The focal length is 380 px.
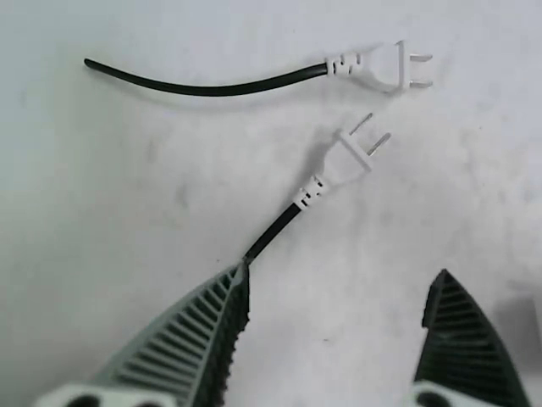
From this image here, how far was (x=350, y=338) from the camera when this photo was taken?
156 millimetres

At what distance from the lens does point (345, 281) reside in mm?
158

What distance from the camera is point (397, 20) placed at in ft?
0.558

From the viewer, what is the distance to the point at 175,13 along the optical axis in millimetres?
177

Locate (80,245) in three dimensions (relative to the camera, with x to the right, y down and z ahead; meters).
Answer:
(-0.079, 0.020, 0.167)

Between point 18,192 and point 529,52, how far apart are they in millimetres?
229

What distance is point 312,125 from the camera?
0.168 m

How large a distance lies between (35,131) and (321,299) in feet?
0.480

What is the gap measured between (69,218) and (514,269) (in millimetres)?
186

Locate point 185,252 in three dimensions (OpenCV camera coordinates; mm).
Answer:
(-33, 23, 164)

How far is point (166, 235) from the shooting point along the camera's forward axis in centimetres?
16.6

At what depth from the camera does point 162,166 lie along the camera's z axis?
169mm

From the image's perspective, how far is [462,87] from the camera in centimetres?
16.4

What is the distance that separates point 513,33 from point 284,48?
97mm

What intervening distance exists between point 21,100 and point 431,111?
0.600 ft

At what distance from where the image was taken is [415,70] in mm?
168

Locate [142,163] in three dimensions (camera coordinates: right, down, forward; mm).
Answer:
(-53, -16, 170)
